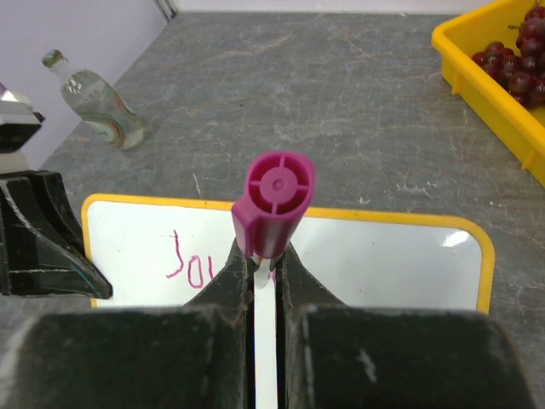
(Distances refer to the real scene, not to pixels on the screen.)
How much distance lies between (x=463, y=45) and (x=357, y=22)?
19.5 centimetres

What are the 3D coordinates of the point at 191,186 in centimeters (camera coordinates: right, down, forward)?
(-11.2, -2.6, 46.8)

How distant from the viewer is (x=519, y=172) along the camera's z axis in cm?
33.0

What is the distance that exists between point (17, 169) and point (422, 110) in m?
0.43

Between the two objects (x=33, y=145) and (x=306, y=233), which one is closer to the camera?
(x=306, y=233)

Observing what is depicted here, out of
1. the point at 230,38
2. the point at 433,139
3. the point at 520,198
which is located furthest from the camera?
the point at 230,38

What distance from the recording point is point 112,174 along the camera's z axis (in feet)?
1.78

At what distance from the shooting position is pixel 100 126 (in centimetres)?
50.6

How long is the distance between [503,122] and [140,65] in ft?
2.18

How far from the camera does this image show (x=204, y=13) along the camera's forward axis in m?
0.72

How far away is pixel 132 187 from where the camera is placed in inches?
20.02

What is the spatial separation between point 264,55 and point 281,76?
2.87 inches

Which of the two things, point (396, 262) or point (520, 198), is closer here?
point (396, 262)

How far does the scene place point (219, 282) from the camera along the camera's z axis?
93mm

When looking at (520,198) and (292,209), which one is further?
(520,198)

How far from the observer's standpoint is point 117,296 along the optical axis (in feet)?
0.94

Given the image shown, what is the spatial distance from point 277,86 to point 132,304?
1.245 ft

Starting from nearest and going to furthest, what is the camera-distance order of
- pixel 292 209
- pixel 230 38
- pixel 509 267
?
pixel 292 209 < pixel 509 267 < pixel 230 38

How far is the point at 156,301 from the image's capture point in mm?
274

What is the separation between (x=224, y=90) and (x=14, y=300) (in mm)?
444

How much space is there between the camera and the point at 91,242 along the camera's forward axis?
0.28 metres

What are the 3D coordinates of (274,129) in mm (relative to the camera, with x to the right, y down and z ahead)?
(5, -106, 471)

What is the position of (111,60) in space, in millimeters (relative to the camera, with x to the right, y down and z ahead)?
(-356, -324, 738)
